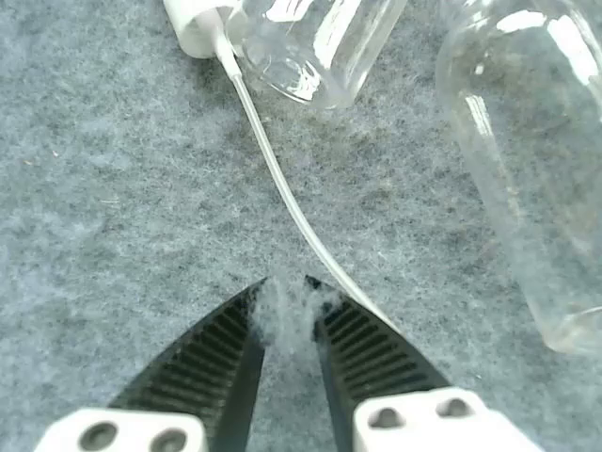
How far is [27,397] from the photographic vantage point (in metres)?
0.138

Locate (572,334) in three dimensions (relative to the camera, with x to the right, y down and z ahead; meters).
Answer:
(0.084, 0.034, 0.131)

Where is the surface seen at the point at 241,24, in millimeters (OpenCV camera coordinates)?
(-20, -68, 144)

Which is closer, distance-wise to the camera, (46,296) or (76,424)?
(76,424)

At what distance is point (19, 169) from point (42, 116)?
20 mm

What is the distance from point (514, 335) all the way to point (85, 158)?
0.151 metres

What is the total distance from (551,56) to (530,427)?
0.118 metres

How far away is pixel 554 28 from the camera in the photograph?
0.463ft

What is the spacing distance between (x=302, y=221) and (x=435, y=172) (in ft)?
0.151

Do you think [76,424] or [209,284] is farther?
[209,284]

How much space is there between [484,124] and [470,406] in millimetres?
95

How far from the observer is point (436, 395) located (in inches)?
3.14

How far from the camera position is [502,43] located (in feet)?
0.464

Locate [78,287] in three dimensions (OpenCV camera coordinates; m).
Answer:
(-0.073, 0.021, 0.141)

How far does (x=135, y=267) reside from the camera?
0.140m

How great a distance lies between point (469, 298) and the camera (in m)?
0.134

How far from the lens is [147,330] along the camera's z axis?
0.453 feet

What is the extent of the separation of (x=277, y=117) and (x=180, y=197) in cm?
4.2

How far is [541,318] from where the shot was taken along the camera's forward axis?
5.21 inches

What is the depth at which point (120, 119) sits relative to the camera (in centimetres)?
14.6
